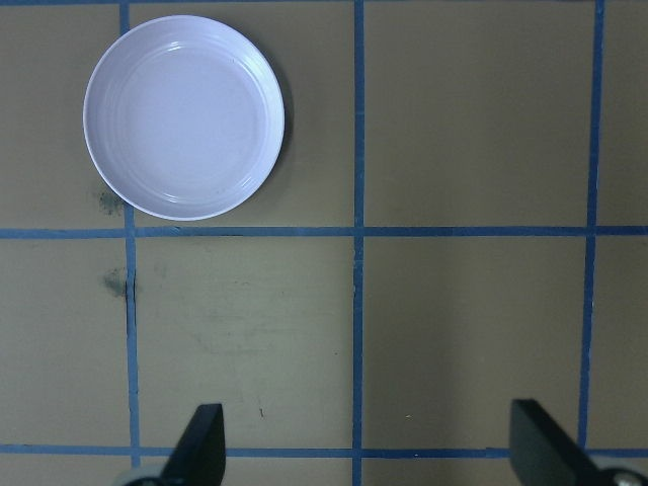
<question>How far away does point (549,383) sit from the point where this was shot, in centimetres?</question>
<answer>49.6 cm.</answer>
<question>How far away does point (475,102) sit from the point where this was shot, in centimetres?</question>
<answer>47.9 cm.</answer>
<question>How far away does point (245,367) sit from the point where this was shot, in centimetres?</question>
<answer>49.9 cm.</answer>
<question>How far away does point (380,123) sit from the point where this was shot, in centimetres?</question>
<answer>48.2 cm.</answer>
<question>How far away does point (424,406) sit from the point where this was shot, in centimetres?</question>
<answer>49.9 cm.</answer>
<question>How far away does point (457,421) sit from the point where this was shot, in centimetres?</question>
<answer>49.9 cm.</answer>
